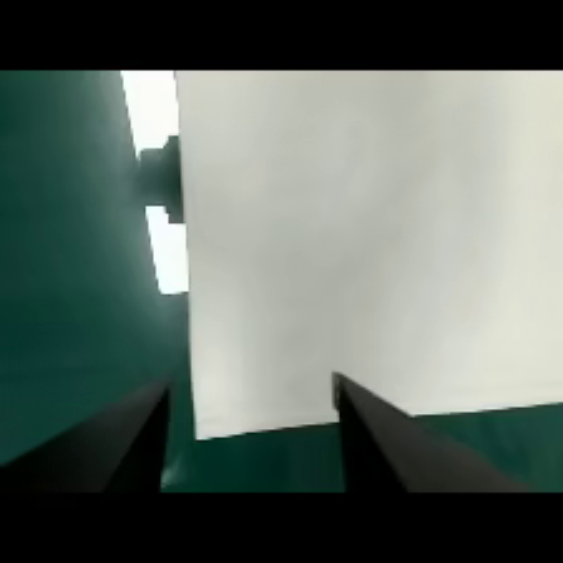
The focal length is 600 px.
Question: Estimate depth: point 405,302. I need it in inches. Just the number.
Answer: 10.1

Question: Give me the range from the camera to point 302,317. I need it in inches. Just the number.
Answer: 10.1

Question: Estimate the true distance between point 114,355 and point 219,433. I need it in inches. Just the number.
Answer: 2.4

